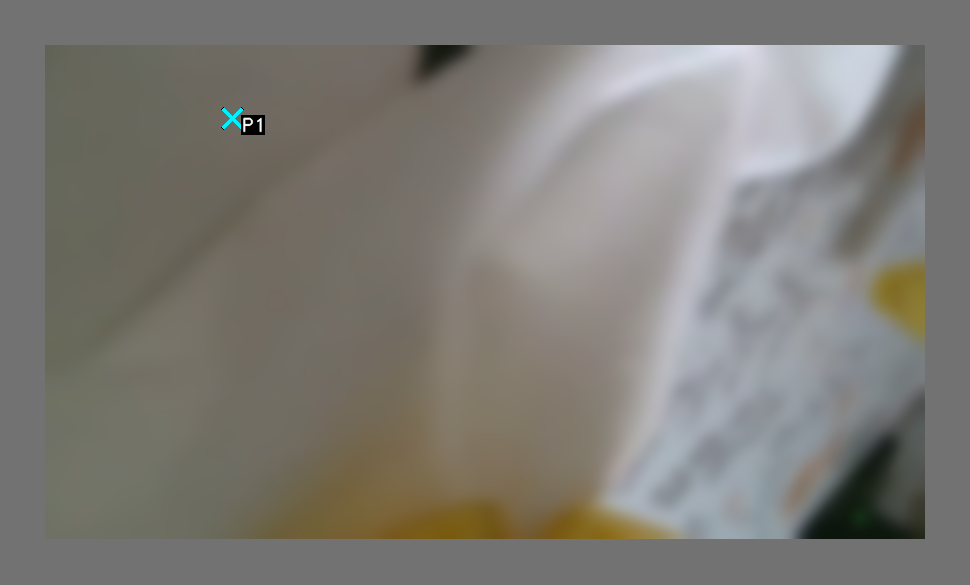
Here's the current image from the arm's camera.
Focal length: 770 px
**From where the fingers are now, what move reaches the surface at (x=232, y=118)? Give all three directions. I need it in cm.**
left by 3.8cm, then up by 4.5cm, then forward by 2.7cm

